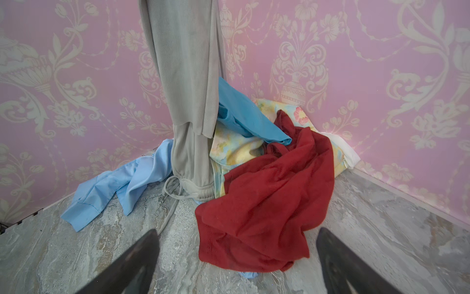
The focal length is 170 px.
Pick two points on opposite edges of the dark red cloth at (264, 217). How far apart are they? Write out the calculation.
Physical span ≈ 32.6 cm
Edge pixels: (222, 267), (329, 141)
Span in pixels = √((329 - 222)² + (267 - 141)²) = 165 px
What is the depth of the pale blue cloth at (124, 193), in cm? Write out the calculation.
Physical span ≈ 10.4 cm
Edge pixels: (113, 171), (132, 208)
Span in pixels = √((132 - 113)² + (208 - 171)²) = 42 px
Distance = focal length × physical span / span in pixels = 170 × 10.4 / 42 = 42.1 cm
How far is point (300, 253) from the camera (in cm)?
23.9
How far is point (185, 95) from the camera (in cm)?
25.2
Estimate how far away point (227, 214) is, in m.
0.25
